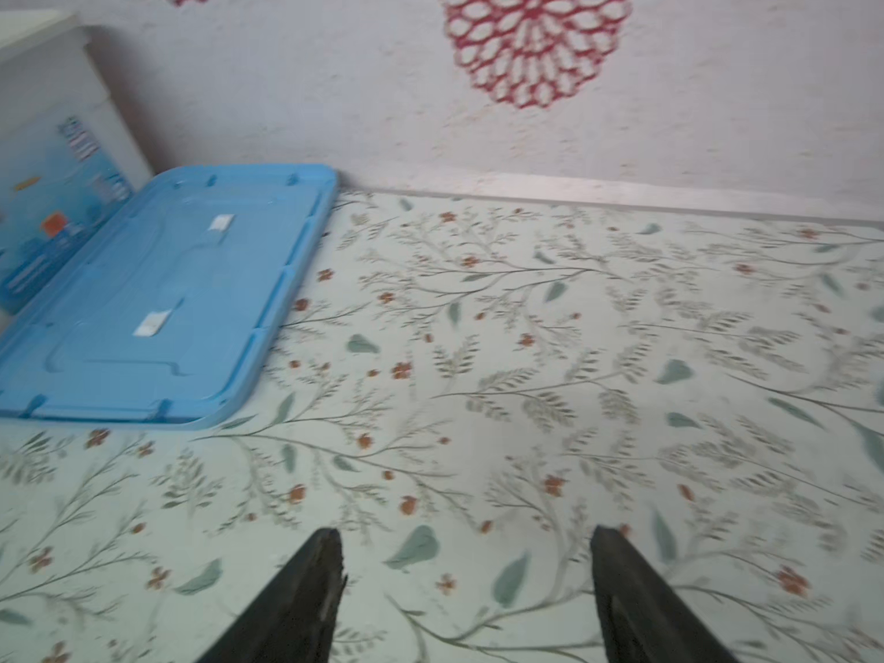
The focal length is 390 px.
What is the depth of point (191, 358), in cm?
33.5
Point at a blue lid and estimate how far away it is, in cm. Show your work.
Location: (137, 342)
Opposite edges: (70, 420), (317, 165)
Apparent span = sqrt((317 - 70)^2 + (420 - 165)^2) = 355 px
Physical span: about 34.0 cm
Distance from the camera = focal length * physical span / apparent span = 390 * 34.0 / 355 = 37.4 cm
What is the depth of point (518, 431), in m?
0.28
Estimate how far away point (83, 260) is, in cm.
41.2
